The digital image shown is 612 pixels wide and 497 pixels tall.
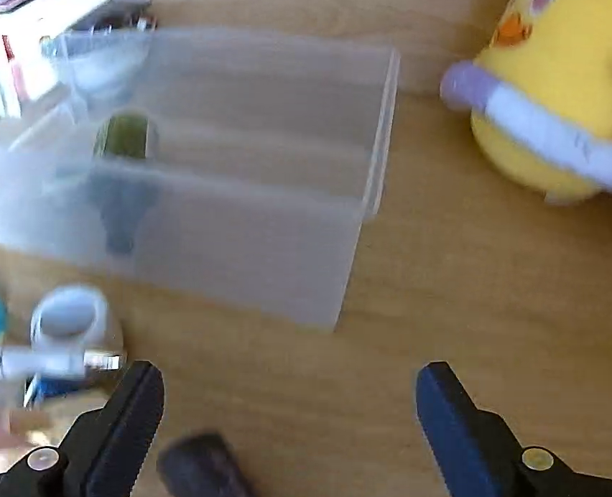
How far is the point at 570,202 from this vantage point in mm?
274

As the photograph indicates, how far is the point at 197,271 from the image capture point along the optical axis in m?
0.187

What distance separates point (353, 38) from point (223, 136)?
153 mm

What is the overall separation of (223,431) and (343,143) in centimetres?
20.5

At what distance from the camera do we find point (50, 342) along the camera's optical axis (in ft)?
0.502

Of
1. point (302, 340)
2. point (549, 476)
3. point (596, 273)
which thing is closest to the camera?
point (549, 476)

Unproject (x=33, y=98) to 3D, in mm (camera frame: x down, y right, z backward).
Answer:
(-113, -199, -269)

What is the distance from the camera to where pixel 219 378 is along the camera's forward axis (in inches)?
6.89

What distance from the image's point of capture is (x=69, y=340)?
15.7 centimetres

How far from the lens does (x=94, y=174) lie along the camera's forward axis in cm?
15.5

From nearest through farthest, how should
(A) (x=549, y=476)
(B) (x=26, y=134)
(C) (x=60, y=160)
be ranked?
(A) (x=549, y=476) < (C) (x=60, y=160) < (B) (x=26, y=134)

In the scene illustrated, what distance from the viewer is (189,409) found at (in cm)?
16.4

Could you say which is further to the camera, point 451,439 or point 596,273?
point 596,273

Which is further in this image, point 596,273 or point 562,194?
point 562,194

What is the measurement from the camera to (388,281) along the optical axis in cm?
21.7

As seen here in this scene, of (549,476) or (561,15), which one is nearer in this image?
(549,476)

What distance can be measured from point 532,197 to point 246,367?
0.220 metres

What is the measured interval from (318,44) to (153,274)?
6.63 inches

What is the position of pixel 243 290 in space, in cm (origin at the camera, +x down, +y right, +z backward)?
(1.8, -2.7, -18.9)

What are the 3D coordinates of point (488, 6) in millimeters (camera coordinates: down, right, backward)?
(-201, 153, -307)

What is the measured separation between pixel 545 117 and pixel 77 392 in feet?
0.812

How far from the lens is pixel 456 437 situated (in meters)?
0.082

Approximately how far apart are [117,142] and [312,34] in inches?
8.51
